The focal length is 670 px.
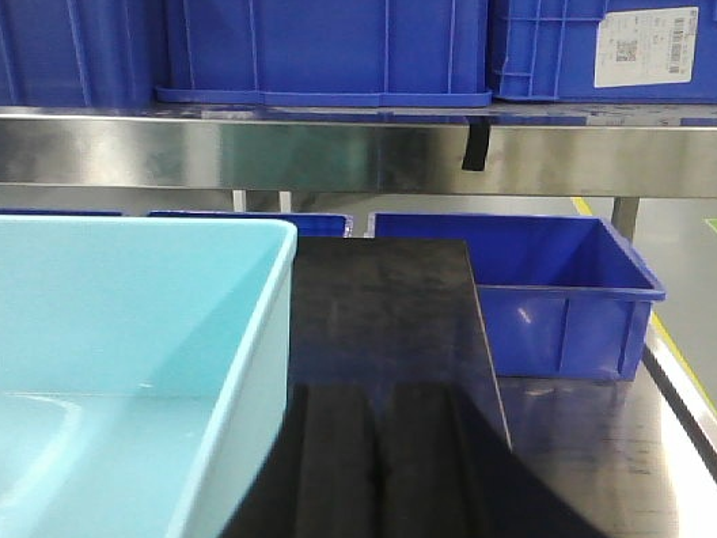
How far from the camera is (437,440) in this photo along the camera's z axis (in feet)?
0.310

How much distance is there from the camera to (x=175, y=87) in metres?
0.692

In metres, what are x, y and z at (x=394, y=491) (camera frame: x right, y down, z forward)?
(0.005, 0.028, 0.085)

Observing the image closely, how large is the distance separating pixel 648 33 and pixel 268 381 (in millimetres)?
583

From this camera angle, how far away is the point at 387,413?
0.334 ft

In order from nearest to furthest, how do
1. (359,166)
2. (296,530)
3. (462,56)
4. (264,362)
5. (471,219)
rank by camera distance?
(296,530) < (264,362) < (359,166) < (462,56) < (471,219)

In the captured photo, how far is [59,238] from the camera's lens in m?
0.338

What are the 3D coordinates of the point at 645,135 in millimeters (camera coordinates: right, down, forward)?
(229, -107, 532)

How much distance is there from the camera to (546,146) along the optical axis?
0.538 metres

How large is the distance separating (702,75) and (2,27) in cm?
66.0

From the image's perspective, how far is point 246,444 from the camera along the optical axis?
0.236 m

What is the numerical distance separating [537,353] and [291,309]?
77.3cm

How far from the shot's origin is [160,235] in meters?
0.335

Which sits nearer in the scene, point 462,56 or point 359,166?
point 359,166

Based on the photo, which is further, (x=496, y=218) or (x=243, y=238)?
(x=496, y=218)

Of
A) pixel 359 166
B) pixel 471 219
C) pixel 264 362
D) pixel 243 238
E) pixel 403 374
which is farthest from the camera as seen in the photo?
pixel 471 219

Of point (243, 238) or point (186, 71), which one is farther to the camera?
point (186, 71)

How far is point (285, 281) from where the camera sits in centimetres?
30.9

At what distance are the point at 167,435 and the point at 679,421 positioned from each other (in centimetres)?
95.2

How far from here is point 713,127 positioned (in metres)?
0.528

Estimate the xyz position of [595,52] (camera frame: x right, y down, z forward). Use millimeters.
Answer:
(240, -220, 673)

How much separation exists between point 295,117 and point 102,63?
0.177m

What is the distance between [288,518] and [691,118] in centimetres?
60.5
